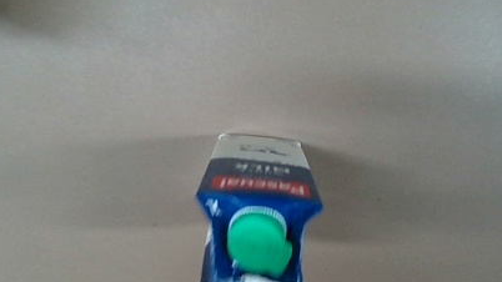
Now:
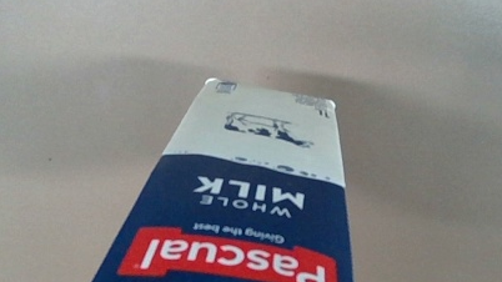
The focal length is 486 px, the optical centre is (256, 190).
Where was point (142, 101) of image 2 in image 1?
hidden
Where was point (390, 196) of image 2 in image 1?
[466, 246]
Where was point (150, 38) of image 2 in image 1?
[255, 114]
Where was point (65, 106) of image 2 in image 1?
[174, 176]
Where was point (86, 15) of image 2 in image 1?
[199, 96]
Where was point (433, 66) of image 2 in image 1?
out of view
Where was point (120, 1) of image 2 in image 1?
[230, 84]
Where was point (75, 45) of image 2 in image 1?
[187, 122]
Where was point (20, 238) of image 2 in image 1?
out of view
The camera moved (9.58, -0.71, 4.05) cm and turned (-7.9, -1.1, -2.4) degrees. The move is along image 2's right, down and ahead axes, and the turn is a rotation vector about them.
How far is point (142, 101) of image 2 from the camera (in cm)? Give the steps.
In image 1: hidden, so can't triangulate
Depth ~ 40.6 cm
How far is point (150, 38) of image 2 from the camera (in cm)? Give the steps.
In image 1: (255, 114)
Lens distortion: small
Without the rotation = (255, 114) rotated by (7.9, 1.1, 2.4) degrees = (269, 44)
Disparity in x = 269 - 150 = 119 px
Pixels from centre = 269 - 256 = 13 px
Depth = (focal length * move right - pixels from centre * move ahead) / disparity = (486 * 9.58 - 13 * 4.05) / 119 = (4655.88 - 52.65) / 119 = 4603.23 / 119 = 38.7 cm
